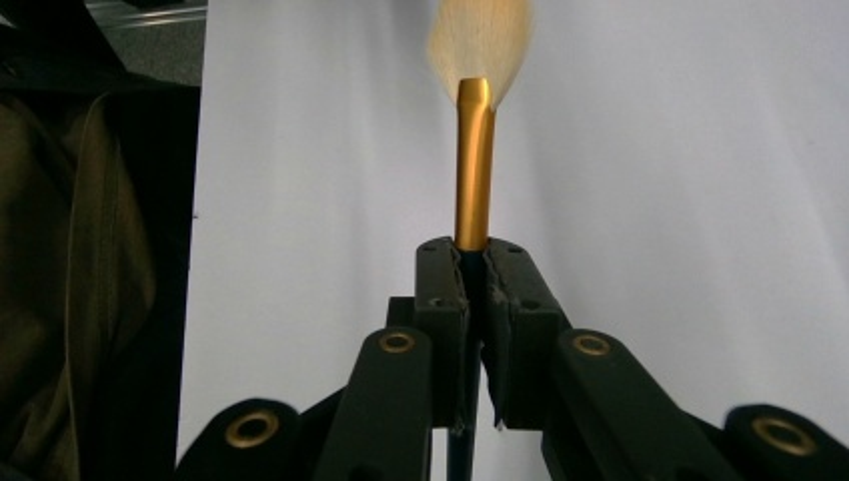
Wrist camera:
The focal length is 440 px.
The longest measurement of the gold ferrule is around 3.6 cm.
